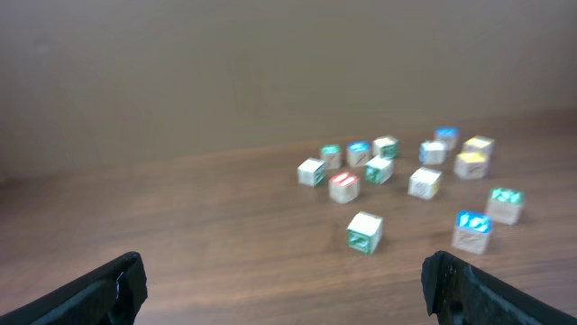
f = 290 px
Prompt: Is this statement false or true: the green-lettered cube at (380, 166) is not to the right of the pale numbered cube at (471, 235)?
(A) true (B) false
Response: (A) true

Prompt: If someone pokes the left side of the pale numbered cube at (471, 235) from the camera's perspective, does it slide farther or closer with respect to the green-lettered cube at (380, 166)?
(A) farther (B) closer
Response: (A) farther

